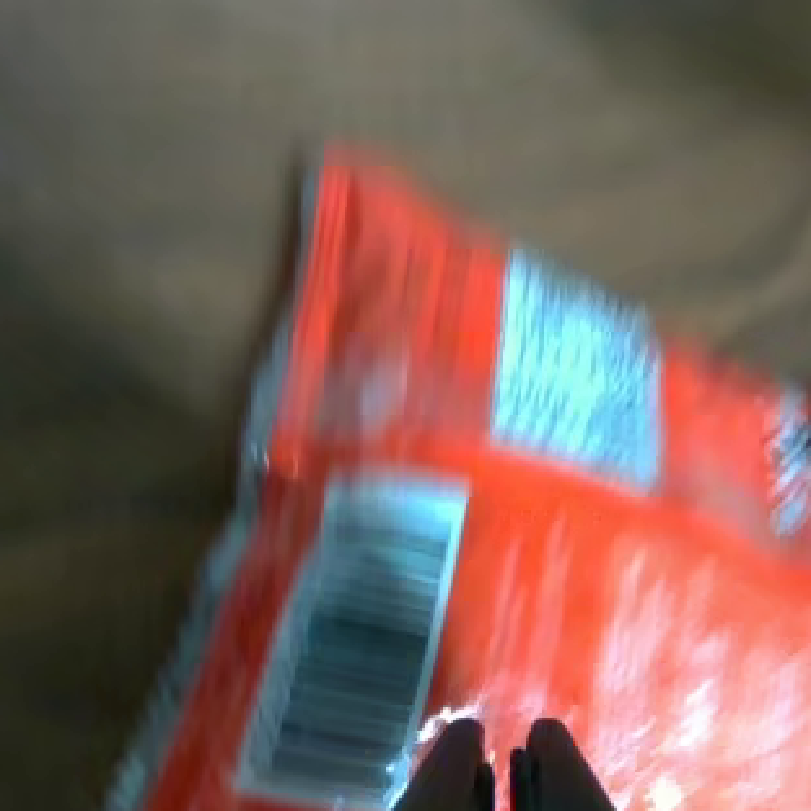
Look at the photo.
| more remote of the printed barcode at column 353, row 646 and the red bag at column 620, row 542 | The red bag. |
